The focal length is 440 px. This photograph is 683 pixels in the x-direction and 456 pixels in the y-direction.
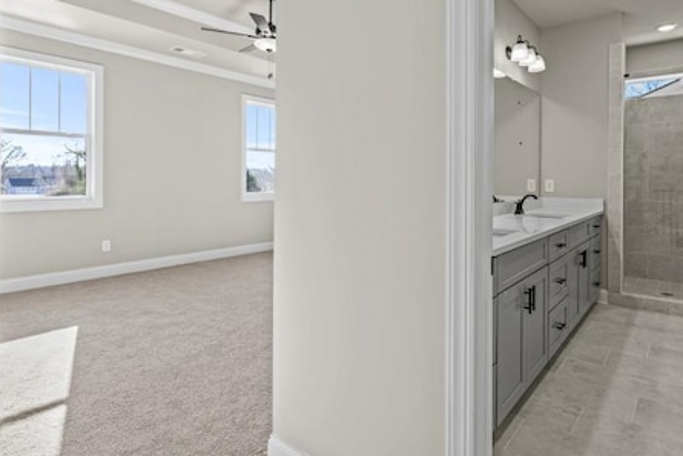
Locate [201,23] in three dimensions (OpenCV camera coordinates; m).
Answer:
(-1.41, -2.08, 4.33)

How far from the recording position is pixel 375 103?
1.37 meters

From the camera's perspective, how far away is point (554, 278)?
2.54 metres

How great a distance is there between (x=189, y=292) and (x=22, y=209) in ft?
6.13

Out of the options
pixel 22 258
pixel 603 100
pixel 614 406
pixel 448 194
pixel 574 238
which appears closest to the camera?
pixel 448 194

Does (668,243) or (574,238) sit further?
(668,243)

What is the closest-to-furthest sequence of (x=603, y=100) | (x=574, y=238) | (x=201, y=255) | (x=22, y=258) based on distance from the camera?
1. (x=574, y=238)
2. (x=603, y=100)
3. (x=22, y=258)
4. (x=201, y=255)

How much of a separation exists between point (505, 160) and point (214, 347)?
9.31ft

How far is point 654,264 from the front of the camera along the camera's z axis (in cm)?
434

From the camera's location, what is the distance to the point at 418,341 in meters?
1.35

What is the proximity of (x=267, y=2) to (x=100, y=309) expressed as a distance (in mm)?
3149

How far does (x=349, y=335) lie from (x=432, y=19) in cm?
104

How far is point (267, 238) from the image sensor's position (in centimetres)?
689

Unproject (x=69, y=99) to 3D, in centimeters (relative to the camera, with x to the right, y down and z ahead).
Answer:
(-293, -141, 473)

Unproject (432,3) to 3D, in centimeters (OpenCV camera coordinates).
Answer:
(27, -66, 122)

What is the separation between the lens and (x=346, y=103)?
1.45 m

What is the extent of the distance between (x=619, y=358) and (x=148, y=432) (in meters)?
2.72

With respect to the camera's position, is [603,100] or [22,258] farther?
[22,258]

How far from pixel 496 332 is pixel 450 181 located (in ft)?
2.95

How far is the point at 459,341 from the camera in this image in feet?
4.08

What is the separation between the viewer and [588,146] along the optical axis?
12.8 ft

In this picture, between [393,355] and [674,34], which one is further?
[674,34]

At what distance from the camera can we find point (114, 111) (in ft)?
16.5
